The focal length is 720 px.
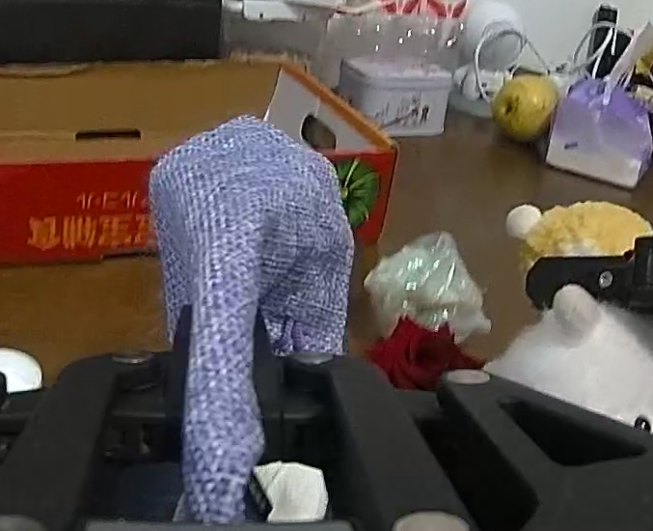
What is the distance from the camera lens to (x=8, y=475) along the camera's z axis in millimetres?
69

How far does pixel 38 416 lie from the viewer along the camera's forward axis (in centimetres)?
8.3

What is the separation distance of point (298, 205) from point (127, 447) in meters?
0.053

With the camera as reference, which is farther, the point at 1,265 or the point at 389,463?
the point at 1,265

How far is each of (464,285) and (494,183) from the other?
0.287 metres

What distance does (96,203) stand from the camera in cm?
40.7

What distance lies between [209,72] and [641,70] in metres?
0.633

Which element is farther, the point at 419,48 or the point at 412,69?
the point at 419,48

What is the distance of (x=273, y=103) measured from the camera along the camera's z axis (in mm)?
658

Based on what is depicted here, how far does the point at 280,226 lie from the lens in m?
0.126

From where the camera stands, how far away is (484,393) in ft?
0.317

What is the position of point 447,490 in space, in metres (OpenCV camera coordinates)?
(0.013, 0.024, 0.073)

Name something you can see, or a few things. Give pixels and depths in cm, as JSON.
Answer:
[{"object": "purple pouch", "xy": [249, 236], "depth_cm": 11.9}]

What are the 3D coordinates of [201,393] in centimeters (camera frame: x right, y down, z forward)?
(-1.7, 1.8, 10.0)

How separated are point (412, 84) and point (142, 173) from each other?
1.224 feet

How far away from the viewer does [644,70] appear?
91.4 centimetres

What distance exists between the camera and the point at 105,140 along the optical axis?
605mm

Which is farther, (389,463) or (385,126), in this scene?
(385,126)
